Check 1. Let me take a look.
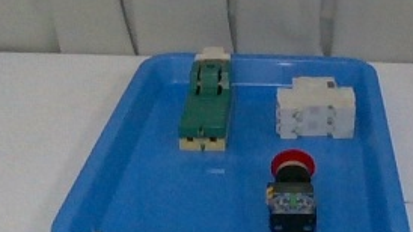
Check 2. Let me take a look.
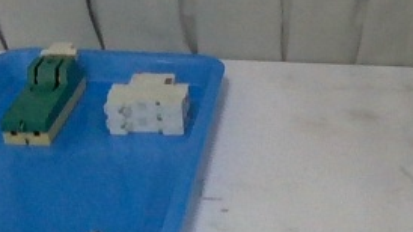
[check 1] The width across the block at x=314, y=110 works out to three inches.
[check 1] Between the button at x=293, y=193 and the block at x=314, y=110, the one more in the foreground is the button.
